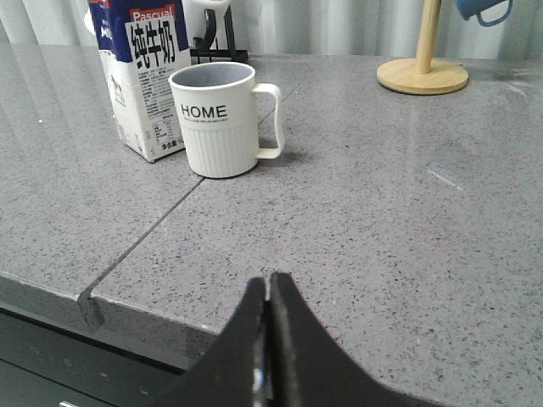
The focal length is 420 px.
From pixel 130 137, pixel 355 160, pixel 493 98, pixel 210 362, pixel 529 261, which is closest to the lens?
pixel 210 362

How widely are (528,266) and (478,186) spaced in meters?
0.105

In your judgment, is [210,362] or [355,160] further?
[355,160]

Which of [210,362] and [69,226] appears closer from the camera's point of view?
[210,362]

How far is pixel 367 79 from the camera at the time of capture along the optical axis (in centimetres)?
64.6

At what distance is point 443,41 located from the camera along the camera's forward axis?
28.86 inches

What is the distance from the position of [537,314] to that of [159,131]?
14.65 inches

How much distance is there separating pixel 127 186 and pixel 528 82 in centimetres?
54.8

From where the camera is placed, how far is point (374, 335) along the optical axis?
25.7 centimetres

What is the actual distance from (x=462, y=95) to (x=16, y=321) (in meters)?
0.572

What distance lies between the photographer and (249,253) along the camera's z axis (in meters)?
0.328

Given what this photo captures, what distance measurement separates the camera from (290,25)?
2.614ft

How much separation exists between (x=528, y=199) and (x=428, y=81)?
0.275 meters

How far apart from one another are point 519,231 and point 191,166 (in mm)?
304

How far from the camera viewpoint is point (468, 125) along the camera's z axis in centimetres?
48.9

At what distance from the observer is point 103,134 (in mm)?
542

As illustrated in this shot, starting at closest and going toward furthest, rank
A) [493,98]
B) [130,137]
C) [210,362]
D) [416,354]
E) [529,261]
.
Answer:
[210,362] → [416,354] → [529,261] → [130,137] → [493,98]

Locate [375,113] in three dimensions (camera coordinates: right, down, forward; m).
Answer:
(0.136, -0.103, 0.536)

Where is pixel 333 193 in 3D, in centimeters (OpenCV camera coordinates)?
(6.0, 0.0, 38.9)

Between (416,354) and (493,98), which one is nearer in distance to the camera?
(416,354)

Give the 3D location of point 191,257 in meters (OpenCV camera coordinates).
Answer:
(-0.061, 0.050, 0.329)

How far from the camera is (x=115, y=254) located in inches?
13.34

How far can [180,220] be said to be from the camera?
37.0 centimetres
